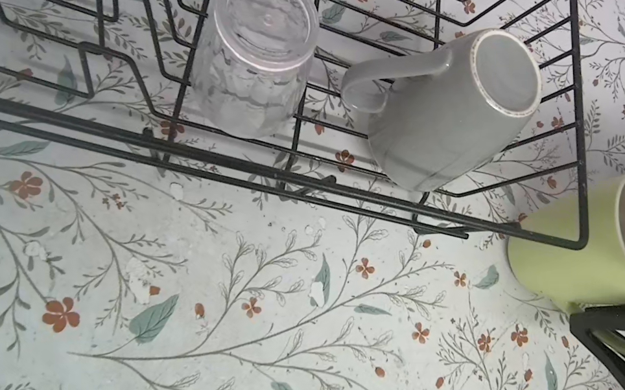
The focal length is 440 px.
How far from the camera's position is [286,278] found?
307 mm

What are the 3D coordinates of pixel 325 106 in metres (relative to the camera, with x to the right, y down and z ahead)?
(0.011, -0.067, 0.348)

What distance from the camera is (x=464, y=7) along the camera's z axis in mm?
418

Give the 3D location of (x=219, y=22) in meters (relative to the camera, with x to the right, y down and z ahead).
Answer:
(-0.047, -0.083, 0.227)

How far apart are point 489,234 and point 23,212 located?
1.102ft

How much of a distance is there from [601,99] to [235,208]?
0.405 metres

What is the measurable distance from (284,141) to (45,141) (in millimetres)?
151

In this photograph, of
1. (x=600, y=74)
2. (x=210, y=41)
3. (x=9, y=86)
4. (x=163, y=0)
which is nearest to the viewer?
(x=210, y=41)

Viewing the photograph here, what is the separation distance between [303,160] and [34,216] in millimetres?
171

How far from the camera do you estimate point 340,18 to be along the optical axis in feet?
1.222

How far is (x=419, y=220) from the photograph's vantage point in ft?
1.139

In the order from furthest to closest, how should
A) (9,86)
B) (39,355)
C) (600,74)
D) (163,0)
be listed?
(600,74) → (163,0) → (9,86) → (39,355)

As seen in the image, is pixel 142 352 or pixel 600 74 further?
pixel 600 74

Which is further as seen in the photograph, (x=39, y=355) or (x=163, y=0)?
(x=163, y=0)

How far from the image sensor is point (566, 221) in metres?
0.304

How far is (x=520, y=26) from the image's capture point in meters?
0.434

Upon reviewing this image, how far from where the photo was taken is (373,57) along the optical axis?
1.222ft

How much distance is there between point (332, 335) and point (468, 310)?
0.115m

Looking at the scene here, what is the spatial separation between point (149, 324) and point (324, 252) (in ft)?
0.396

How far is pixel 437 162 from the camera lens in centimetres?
27.8

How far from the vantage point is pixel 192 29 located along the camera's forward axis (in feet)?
1.089

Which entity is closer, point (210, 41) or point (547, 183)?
point (210, 41)

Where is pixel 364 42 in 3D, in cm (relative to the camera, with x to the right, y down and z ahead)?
(4.5, -12.3, 37.0)
